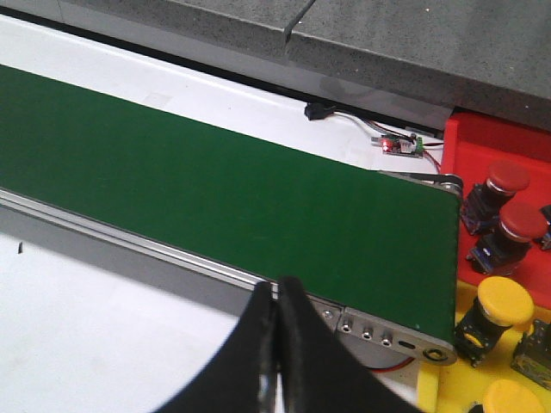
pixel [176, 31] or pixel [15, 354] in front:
pixel [15, 354]
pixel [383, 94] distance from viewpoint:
54.5 centimetres
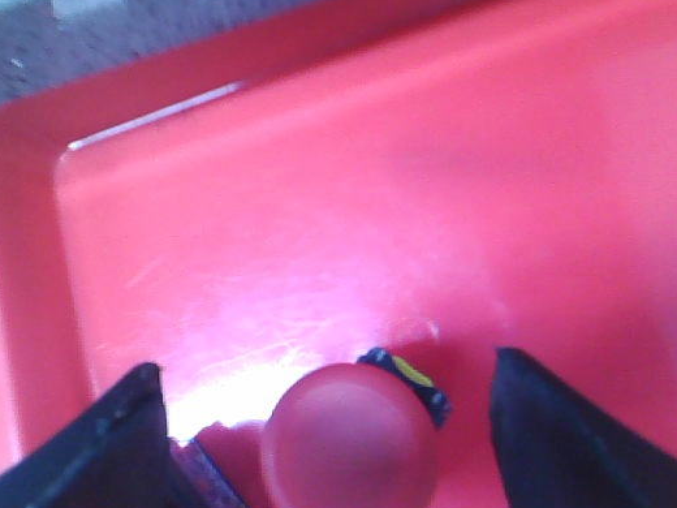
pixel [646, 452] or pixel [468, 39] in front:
pixel [646, 452]
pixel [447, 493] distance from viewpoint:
20.6 centimetres
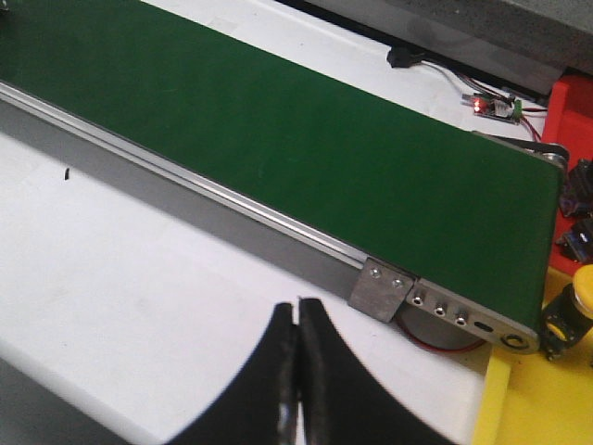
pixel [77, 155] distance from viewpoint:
40.2 centimetres
